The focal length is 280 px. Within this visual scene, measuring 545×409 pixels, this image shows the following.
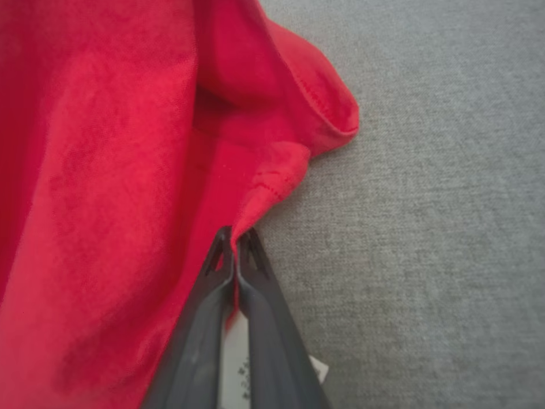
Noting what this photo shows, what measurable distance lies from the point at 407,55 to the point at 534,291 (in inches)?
4.28

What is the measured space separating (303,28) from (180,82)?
104 millimetres

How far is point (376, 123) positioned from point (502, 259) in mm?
63

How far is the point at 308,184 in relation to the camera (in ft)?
0.35

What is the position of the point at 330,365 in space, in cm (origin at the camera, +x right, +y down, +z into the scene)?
(1.6, 4.5, 8.0)

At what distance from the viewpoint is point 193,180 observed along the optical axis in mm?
112

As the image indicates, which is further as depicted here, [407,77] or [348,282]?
[407,77]

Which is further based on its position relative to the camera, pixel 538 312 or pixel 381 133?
pixel 381 133

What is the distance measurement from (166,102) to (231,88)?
28 millimetres

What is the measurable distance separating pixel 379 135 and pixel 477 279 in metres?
0.06

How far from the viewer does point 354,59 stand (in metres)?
0.14

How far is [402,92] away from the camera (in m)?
0.12

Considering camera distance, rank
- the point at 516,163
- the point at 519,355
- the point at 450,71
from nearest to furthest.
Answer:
1. the point at 519,355
2. the point at 516,163
3. the point at 450,71

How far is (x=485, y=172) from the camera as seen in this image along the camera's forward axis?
0.10m

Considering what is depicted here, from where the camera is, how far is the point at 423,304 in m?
0.08

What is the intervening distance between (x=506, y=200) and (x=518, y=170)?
0.01m

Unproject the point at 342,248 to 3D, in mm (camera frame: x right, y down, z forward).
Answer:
(23, 14, 94)

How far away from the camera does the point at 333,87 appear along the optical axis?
107 millimetres

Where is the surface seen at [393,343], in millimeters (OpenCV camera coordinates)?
(33, 39, 81)

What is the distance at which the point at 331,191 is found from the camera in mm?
105

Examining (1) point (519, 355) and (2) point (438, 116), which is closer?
(1) point (519, 355)

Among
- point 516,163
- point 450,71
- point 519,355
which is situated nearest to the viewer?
point 519,355

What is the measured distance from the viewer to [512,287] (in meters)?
0.08
